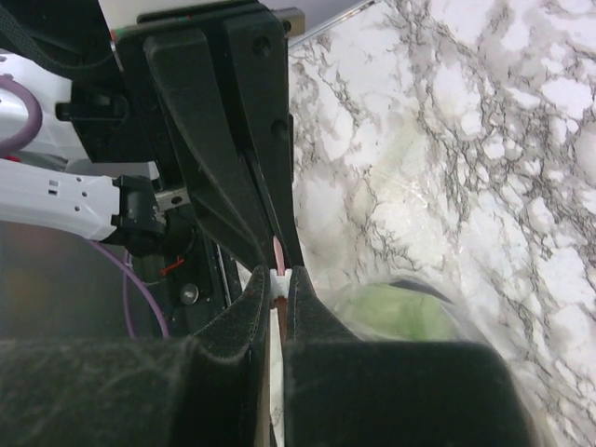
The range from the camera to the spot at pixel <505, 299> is 38.2 centimeters.
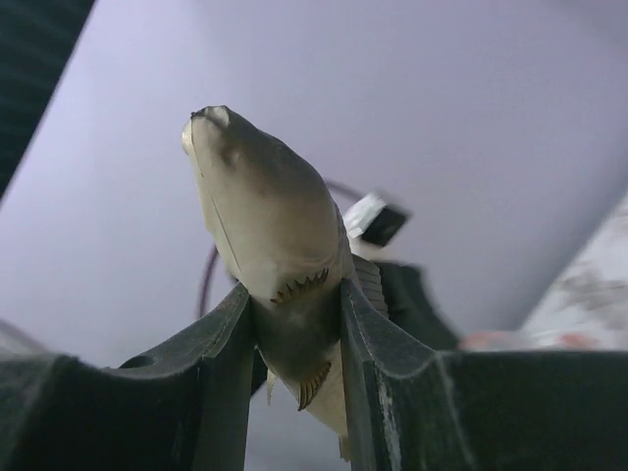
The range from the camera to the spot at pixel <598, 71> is 65.6 centimeters.
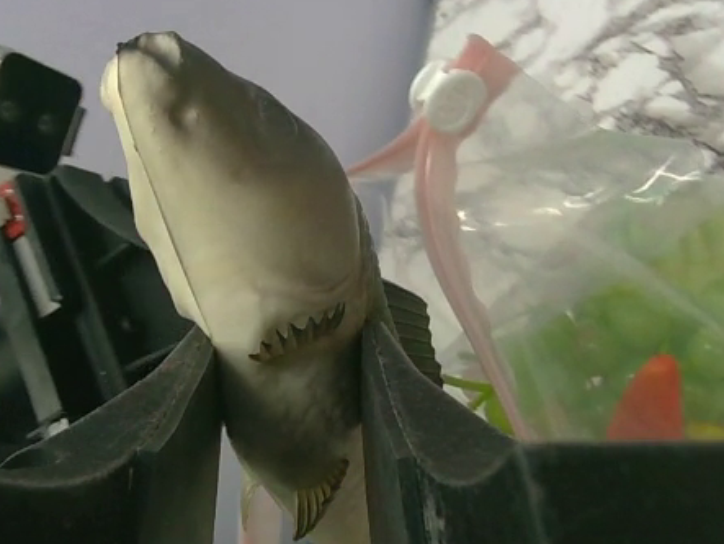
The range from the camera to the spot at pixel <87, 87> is 57.5 centimeters.
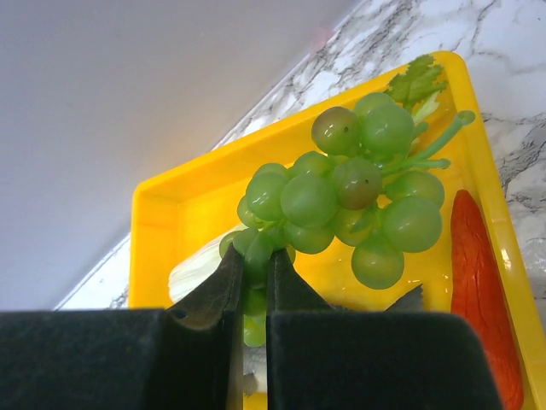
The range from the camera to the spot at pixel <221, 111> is 40.8 centimeters.
